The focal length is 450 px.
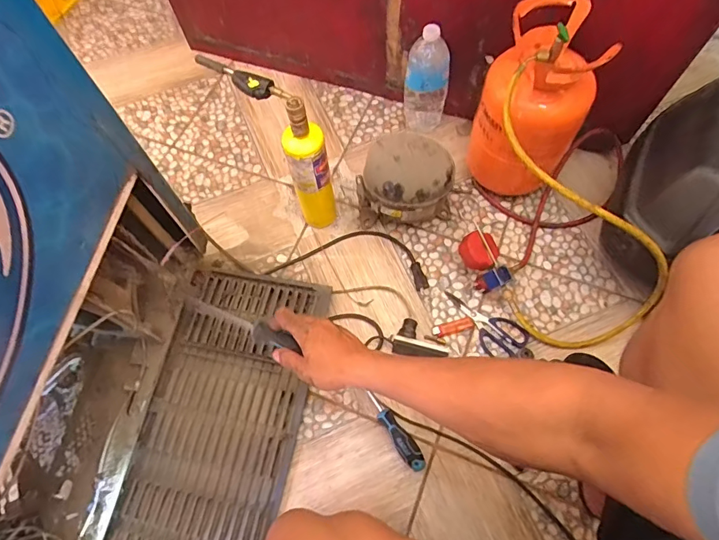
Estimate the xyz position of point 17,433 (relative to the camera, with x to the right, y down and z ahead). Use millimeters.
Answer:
(-361, 172, 467)

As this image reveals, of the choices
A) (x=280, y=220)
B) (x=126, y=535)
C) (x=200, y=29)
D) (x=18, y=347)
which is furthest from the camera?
(x=200, y=29)

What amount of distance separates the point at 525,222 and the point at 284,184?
1.752ft

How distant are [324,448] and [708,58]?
1.32m

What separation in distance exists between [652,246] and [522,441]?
1.446 feet

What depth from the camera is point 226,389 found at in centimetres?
80.8

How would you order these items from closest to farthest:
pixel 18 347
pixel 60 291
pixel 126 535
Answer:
pixel 18 347 < pixel 60 291 < pixel 126 535

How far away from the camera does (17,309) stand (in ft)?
1.45

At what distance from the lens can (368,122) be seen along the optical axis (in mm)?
1081

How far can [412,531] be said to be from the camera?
2.384ft

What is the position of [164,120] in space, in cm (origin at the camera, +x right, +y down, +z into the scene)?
(-48.8, -37.3, 110.9)

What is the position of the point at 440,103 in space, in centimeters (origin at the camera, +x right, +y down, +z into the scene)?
(18.5, -37.9, 101.4)

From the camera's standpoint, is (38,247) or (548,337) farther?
(548,337)

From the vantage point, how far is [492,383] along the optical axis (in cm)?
40.4

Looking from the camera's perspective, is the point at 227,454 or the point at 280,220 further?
the point at 280,220

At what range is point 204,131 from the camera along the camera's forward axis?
3.572ft

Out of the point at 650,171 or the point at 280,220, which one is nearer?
the point at 650,171

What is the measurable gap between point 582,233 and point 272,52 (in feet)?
2.74

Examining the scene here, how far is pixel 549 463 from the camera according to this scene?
1.244ft

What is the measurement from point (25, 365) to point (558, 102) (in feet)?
2.76

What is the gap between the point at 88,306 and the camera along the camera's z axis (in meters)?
0.58

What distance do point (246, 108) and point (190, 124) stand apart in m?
0.14

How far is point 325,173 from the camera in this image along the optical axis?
79.9 cm
